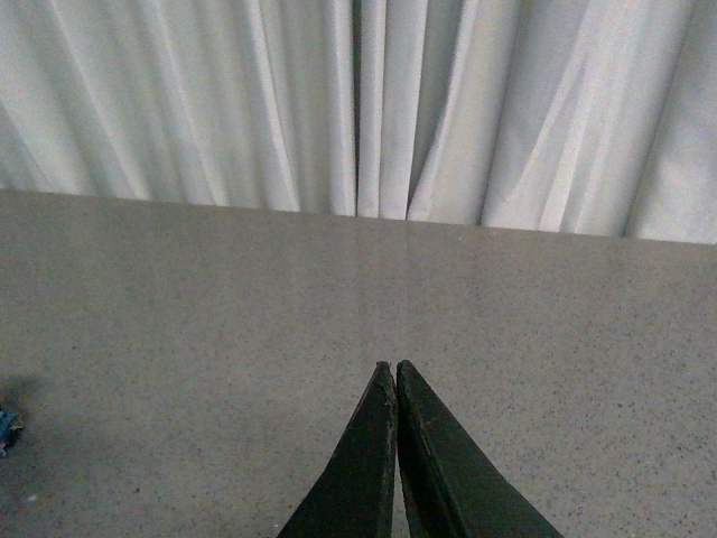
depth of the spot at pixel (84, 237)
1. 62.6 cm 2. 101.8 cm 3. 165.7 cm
1
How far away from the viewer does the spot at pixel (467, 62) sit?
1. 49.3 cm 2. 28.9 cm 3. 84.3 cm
1
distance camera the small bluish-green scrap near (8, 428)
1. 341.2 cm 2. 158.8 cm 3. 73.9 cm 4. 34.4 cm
4
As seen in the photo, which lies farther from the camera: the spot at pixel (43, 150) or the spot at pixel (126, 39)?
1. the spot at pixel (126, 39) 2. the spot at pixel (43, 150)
2
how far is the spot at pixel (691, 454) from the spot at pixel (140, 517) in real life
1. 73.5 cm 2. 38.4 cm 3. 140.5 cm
2
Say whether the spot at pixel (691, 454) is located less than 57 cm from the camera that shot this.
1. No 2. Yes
2
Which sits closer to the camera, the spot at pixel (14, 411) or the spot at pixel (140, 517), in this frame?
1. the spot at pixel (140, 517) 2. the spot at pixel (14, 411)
1
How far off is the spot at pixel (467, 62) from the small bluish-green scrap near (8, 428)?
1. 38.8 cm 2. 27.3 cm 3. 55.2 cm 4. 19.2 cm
3
